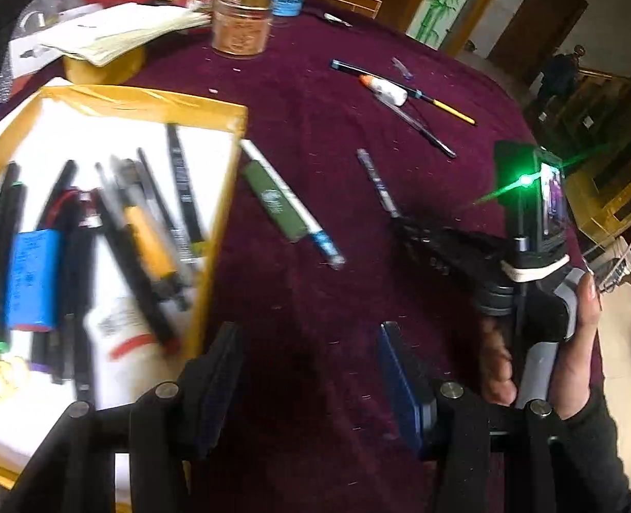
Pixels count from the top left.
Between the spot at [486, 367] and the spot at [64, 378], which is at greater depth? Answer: The spot at [486, 367]
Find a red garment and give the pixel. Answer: Red garment not visible
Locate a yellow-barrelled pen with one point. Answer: [148, 239]
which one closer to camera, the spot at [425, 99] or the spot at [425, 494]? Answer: The spot at [425, 494]
